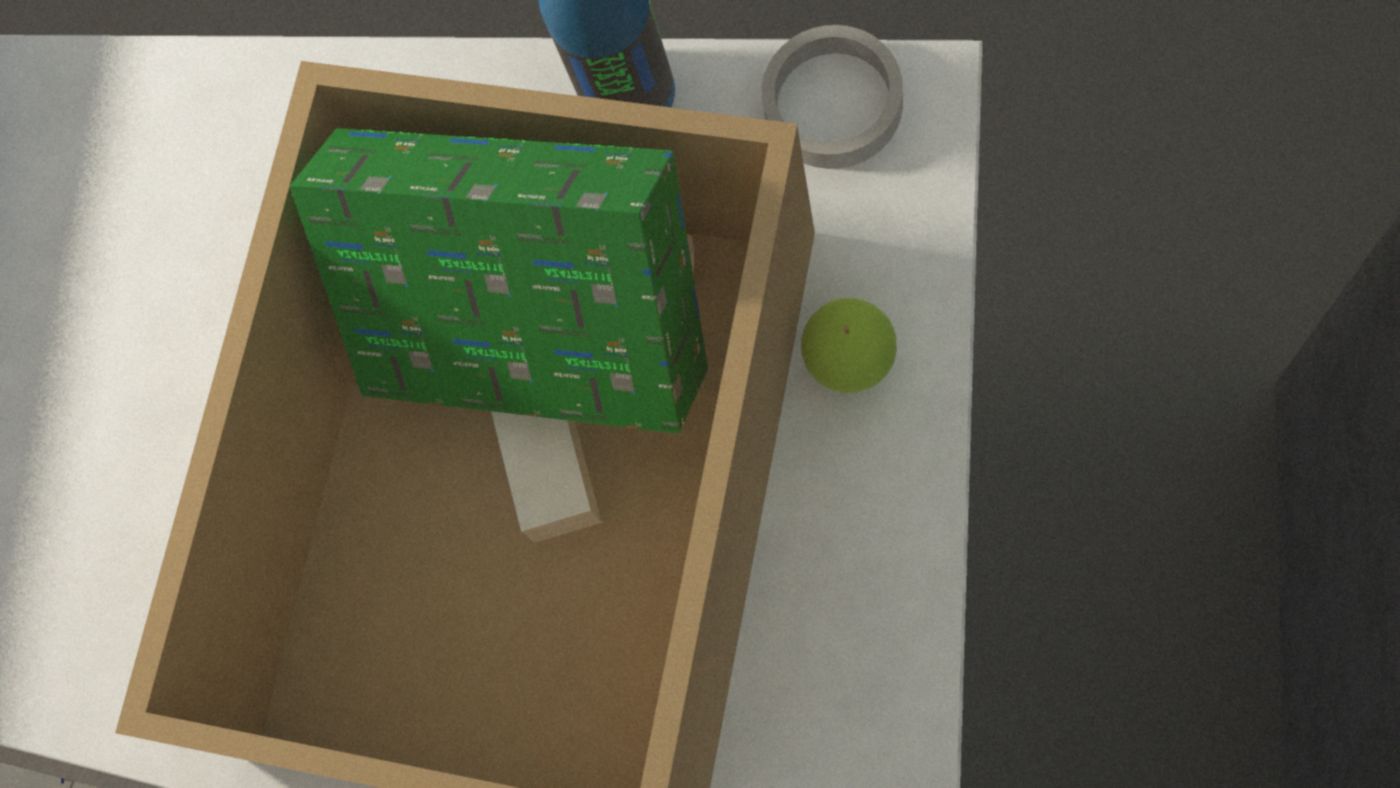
<question>Is it the box seen at [508, 275] or the spot at [1299, 245] that's farther from the camera?</question>
<answer>The spot at [1299, 245]</answer>
<question>Calculate the distance from the spot at [1299, 245] to the spot at [800, 362].</question>
<answer>104.5cm</answer>
<question>From where this photo was taken, how far away is the spot at [703, 674]?</question>
<answer>92.2cm</answer>
<question>Can you see whether the spot at [485, 235] or the spot at [1307, 519] is farther from the camera?</question>
<answer>The spot at [1307, 519]</answer>
<question>Quick sanity check: the spot at [831, 767] more than 160cm out from the camera?</question>
<answer>Nope</answer>
<question>What is the depth value of the spot at [800, 362]?</question>
<answer>108.9cm</answer>
